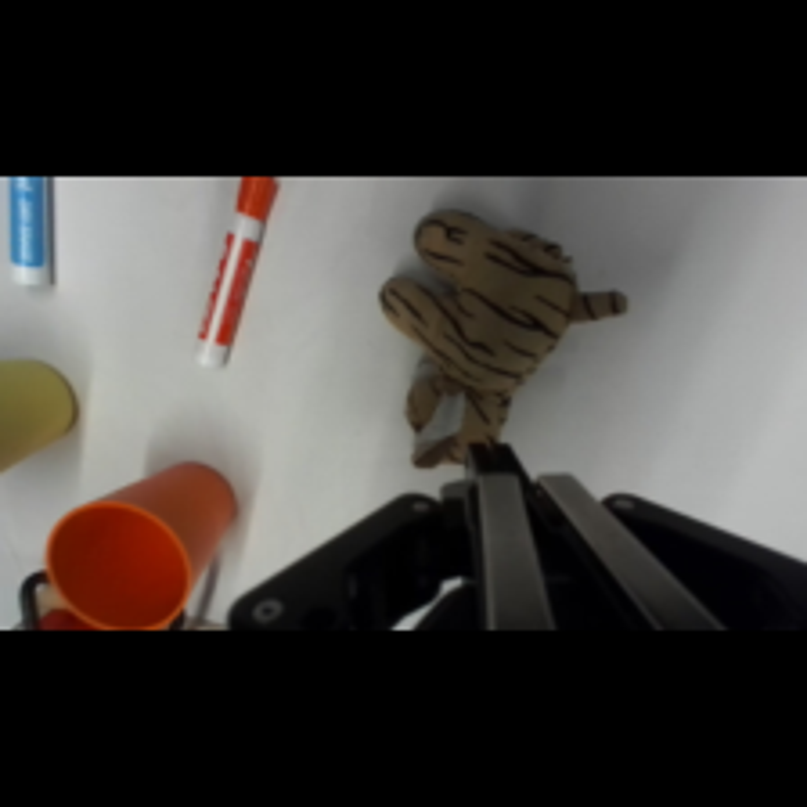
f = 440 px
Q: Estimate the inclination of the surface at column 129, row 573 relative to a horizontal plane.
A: 81 degrees.
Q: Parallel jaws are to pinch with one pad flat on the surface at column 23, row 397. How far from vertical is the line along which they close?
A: 84 degrees.
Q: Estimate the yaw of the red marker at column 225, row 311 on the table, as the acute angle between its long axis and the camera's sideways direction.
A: 69 degrees.
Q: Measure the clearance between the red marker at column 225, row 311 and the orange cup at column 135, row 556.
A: 6.8 cm.
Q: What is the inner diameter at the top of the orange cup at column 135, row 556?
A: 7.4 cm.
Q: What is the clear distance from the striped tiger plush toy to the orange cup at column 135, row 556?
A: 12.9 cm.
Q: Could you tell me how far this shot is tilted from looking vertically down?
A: 13 degrees.
